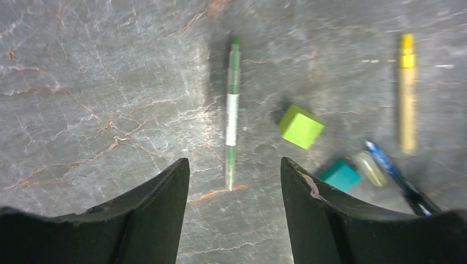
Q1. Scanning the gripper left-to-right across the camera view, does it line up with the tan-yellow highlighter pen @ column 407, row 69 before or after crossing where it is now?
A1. after

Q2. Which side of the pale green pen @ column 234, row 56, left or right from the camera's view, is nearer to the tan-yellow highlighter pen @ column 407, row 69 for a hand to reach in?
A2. right

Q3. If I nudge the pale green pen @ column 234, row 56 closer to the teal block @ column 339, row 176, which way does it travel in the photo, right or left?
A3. right

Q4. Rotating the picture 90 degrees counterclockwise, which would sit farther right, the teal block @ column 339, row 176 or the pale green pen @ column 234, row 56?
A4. the teal block

